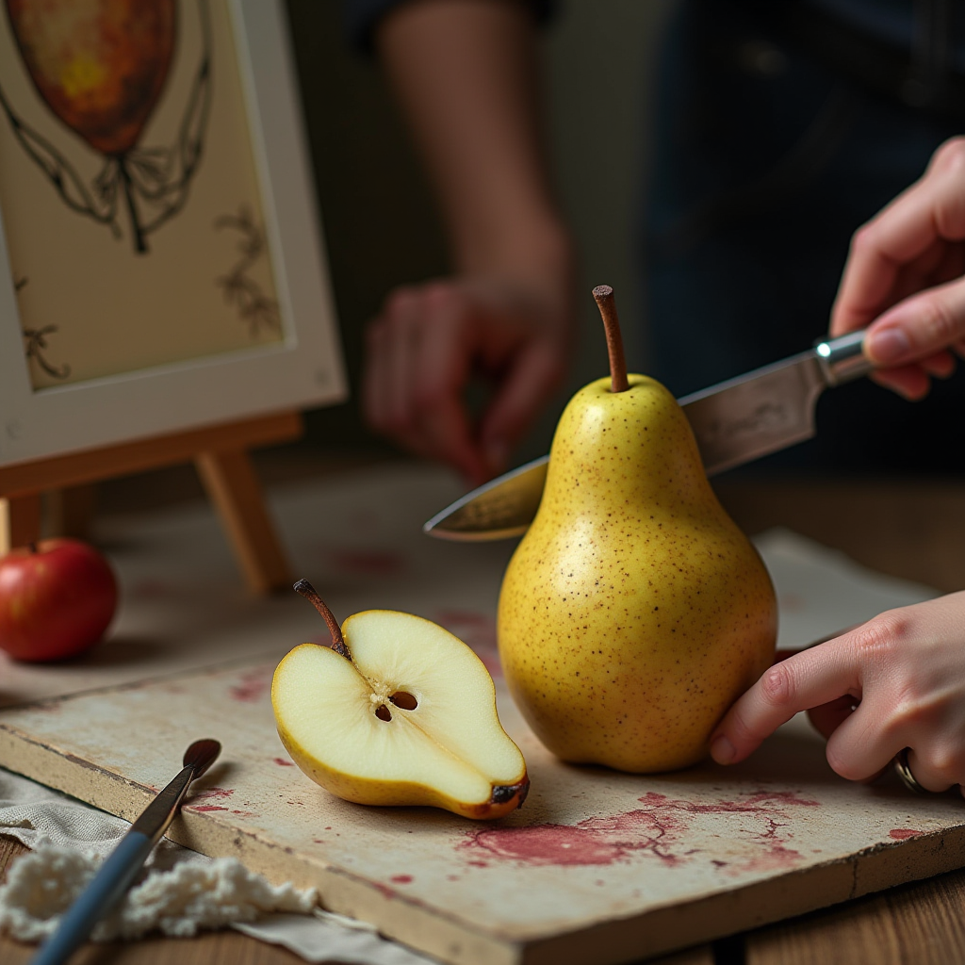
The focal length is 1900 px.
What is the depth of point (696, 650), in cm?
51.9
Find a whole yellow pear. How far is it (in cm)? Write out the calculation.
Pixel: (631, 590)
Opposite edges: (629, 378), (634, 769)
Size in the image = √((634 − 629)² + (769 − 378)²) = 391 px
True size ≈ 10.9 cm
Depth = focal length × true size / size in the image = 1900 × 10.9 / 391 = 53.0 cm
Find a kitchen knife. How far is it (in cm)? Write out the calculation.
Pixel: (712, 424)
Opposite edges: (427, 531), (871, 366)
Size in the image = √((871 − 427)² + (531 − 366)²) = 474 px
True size ≈ 15.1 cm
Depth = focal length × true size / size in the image = 1900 × 15.1 / 474 = 60.5 cm
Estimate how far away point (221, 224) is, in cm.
69.4
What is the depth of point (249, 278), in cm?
70.4
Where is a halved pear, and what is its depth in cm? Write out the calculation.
Pixel: (397, 718)
Opposite edges: (283, 658), (528, 784)
Size in the image = √((528 − 283)² + (784 − 658)²) = 276 px
True size ≈ 7.5 cm
Depth = focal length × true size / size in the image = 1900 × 7.5 / 276 = 51.6 cm
